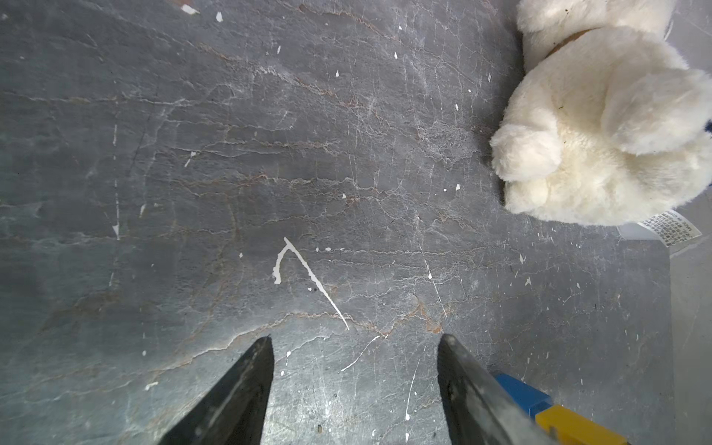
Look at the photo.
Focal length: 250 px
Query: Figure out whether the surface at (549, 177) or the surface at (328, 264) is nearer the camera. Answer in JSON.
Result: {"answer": "surface at (328, 264)"}
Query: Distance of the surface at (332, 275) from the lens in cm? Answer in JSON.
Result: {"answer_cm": 16.2}
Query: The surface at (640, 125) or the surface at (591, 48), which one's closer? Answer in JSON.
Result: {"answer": "surface at (640, 125)"}
